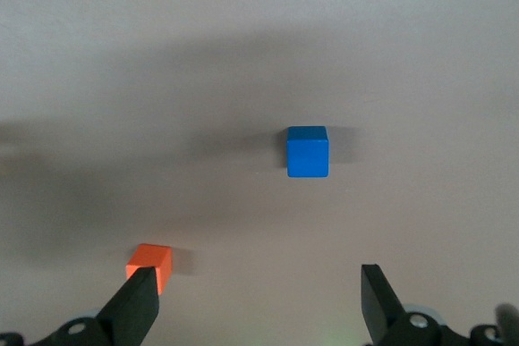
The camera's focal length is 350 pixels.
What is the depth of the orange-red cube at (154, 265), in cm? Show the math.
True span ≈ 6.1 cm
Edges: (133, 255), (170, 273)
Span in pixels = sqrt((170 - 133)^2 + (273 - 255)^2) = 41 px
Depth = focal length * true span / span in pixels = 350 * 6.1 / 41 = 52.1 cm
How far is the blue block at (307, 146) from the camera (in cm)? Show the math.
True span ≈ 6.4 cm
Edges: (307, 126), (307, 177)
Span in pixels = 177 - 126 = 51 px
Depth = focal length * true span / span in pixels = 350 * 6.4 / 51 = 43.9 cm
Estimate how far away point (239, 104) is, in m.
0.442
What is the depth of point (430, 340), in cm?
9.6
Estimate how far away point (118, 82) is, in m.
0.440
